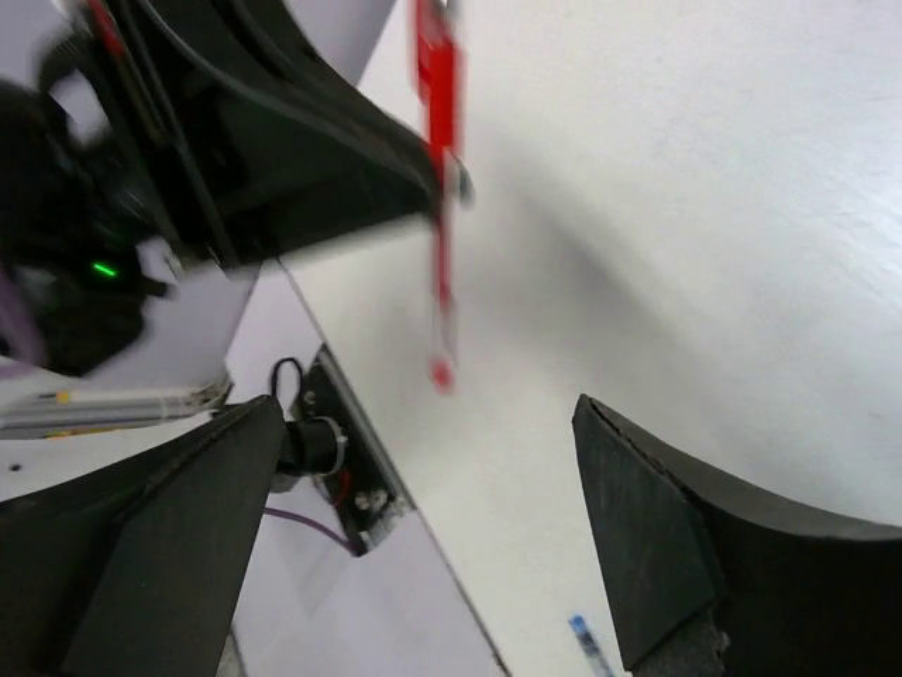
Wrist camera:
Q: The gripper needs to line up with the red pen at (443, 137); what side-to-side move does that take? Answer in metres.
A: 0.003 meters right
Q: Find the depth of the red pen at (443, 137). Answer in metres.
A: 0.161 meters
